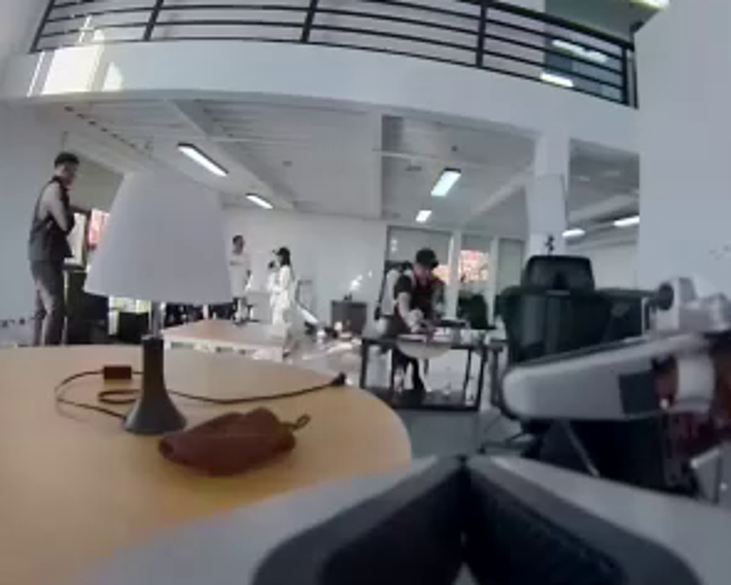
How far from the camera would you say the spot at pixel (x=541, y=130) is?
It's roughly 2.476m from the lens.
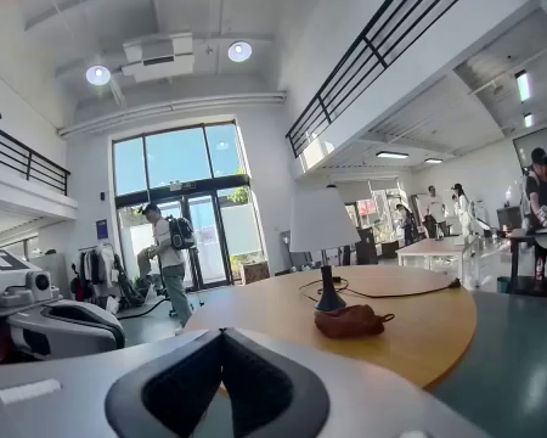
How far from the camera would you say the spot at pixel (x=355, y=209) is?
It's roughly 5.357m from the lens.
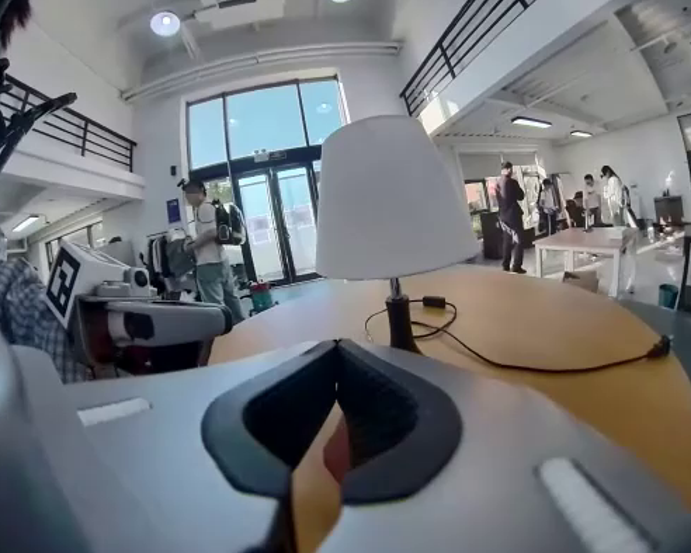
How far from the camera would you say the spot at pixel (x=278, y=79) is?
It's roughly 3.110m from the lens.
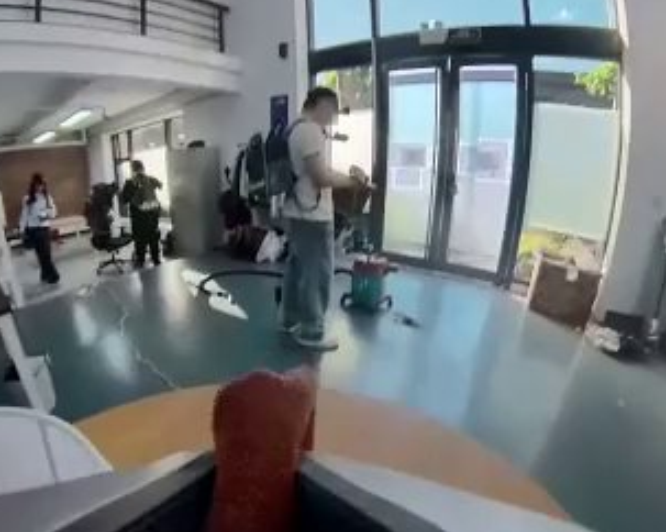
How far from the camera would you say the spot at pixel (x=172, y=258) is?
It's roughly 4.921m from the lens.
